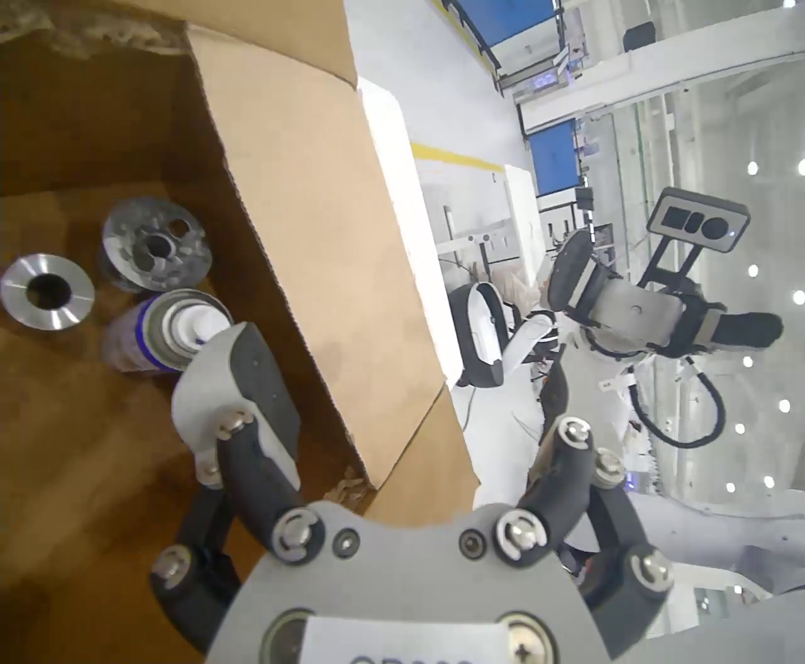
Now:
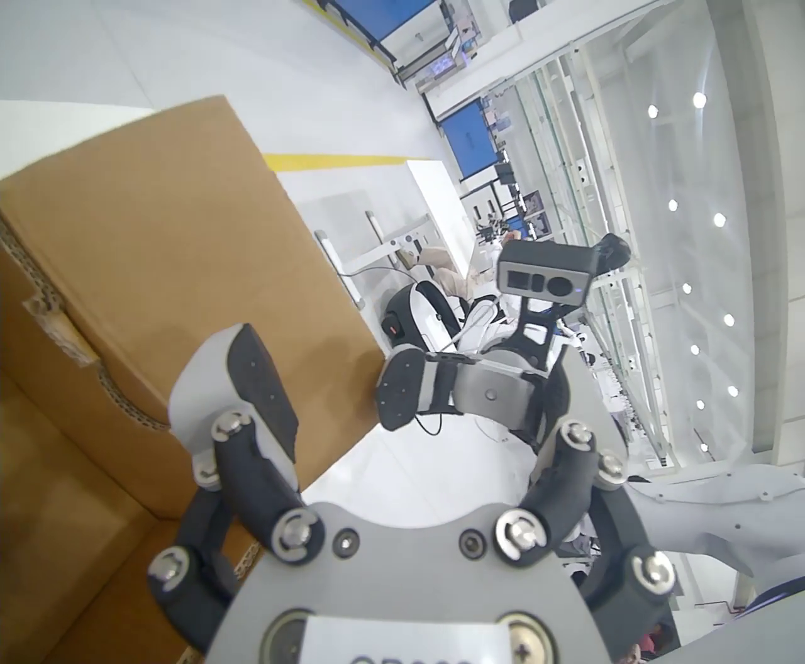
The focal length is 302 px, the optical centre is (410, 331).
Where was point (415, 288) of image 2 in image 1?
[476, 287]
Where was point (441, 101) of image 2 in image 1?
[534, 115]
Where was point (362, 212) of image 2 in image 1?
[440, 206]
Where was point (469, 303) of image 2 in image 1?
[523, 314]
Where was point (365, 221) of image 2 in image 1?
[441, 215]
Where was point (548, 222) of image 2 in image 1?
[615, 258]
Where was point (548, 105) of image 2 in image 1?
[642, 139]
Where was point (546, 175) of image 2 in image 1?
[625, 209]
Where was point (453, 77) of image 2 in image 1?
[552, 94]
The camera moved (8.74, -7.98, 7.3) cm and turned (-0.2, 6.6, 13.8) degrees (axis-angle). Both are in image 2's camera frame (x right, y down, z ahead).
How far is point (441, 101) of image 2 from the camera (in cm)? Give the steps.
Same point in image 1: (534, 115)
Lens distortion: too large to triangulate
Depth: about 537.5 cm
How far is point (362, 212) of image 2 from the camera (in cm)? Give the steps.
Same point in image 1: (440, 206)
Lens distortion: small
With the camera's turn undone = (440, 206) rotated by (0.2, -6.6, -13.8) degrees = (375, 205)
Parallax in x = 375 - 362 = 13 px
Pixels from centre = 375 - 410 = -35 px
Depth = (focal length * move right - pixels from centre * move ahead) / parallax = (302 * 8.74 - (-35) * 7.3) / 13 = (2639.48 - (-255.5)) / 13 = 2894.98 / 13 = 222.7 cm
